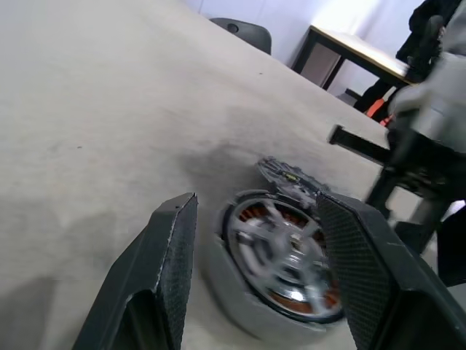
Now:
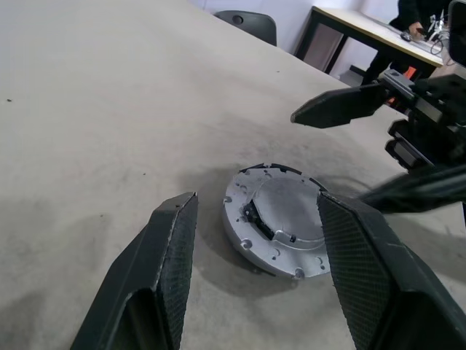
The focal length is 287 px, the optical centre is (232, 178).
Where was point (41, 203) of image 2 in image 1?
out of view
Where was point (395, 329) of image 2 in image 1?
on the gripper
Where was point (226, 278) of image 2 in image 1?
hidden
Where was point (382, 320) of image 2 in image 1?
on the gripper
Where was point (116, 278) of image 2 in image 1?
on the gripper
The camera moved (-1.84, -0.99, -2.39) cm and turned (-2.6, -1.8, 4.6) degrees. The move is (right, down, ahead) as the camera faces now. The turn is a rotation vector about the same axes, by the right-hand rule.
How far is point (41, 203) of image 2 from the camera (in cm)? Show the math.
In image 1: out of view, so can't triangulate
Estimated depth ~ 15.3 cm
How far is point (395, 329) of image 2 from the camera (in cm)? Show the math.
In image 1: it moves with the camera, so can't triangulate
Estimated depth ~ 6.2 cm
